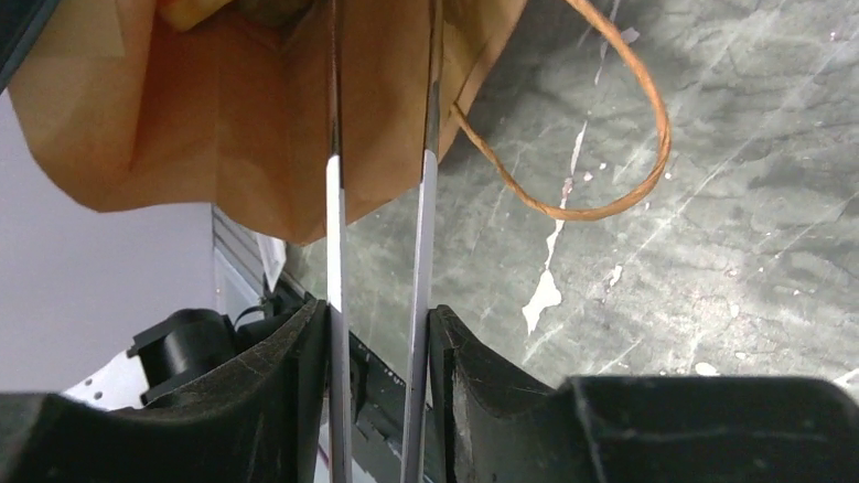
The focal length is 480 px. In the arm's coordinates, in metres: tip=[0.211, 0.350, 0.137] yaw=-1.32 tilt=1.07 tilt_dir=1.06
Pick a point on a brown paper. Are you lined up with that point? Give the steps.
Brown paper: pixel (182, 121)
Going straight down, the gripper lands at: (605, 261)
Gap right in the picture ≈ -0.171 m
Gap up in the picture ≈ 0.066 m
Picture right, in the arm's axes = (cos(yaw), sin(yaw)) = (cos(-1.32), sin(-1.32)) = (0.248, -0.969)
Picture up, in the arm's axes = (-sin(yaw), cos(yaw)) = (0.969, 0.248)
Move = gap right × picture right + gap up × picture up = -0.171 × (0.248, -0.969) + 0.066 × (0.969, 0.248) = (0.022, 0.182) m
Goal = tip + move = (0.211, 0.350) + (0.022, 0.182) = (0.233, 0.532) m
Distance to move = √(0.022² + 0.182²) = 0.183 m
Lined up (within 0.02 m)? 0.183 ≥ 0.02, so no
